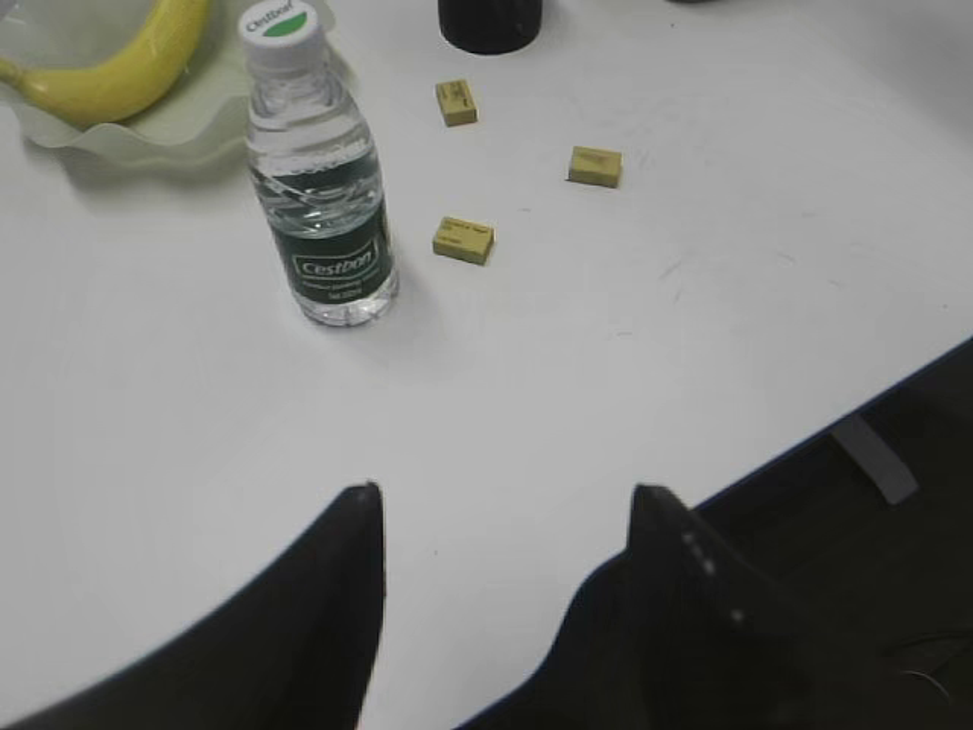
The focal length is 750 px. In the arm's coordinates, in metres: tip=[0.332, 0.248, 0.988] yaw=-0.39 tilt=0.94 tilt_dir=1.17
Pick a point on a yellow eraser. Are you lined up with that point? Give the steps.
Yellow eraser: at (461, 239)
Going straight down, the gripper lands at: (483, 722)
Offset right in the image ≈ -0.015 m
Offset up in the image ≈ 0.249 m
Image right, in the arm's axes = (cos(yaw), sin(yaw)) = (cos(-0.39), sin(-0.39)) = (0.925, -0.380)
Image up, in the arm's axes = (-sin(yaw), cos(yaw)) = (0.380, 0.925)
Move = offset right · image right + offset up · image up = -0.015 · (0.925, -0.380) + 0.249 · (0.380, 0.925) = (0.081, 0.236) m
New position = tip + move = (0.332, 0.248) + (0.081, 0.236) = (0.413, 0.484) m
Length of the move = √(0.081² + 0.236²) = 0.250 m
Lined up (within 0.02 m)? 0.250 ≥ 0.02, so no
